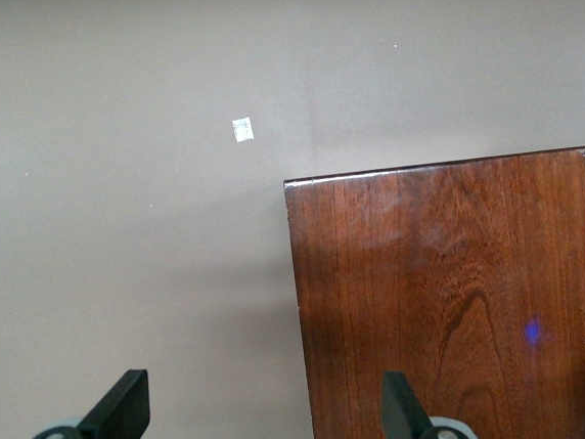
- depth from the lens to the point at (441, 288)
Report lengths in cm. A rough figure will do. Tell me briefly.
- That's 34 centimetres.
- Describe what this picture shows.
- Two black gripper fingers are at the bottom of the view, with a glossy reddish-brown wooden surface on the right and a plain grey surface with a small white square on it.
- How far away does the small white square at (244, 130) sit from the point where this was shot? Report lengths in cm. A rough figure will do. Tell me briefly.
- Somewhere near 54 centimetres.
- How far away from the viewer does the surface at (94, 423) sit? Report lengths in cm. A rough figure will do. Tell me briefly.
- Depth: 11 centimetres.
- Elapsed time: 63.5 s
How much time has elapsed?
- 63.5 seconds
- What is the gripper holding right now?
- There is nothing visible between its fingers, so it doesn't appear to be holding anything.
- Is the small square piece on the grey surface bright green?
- No, it's white.
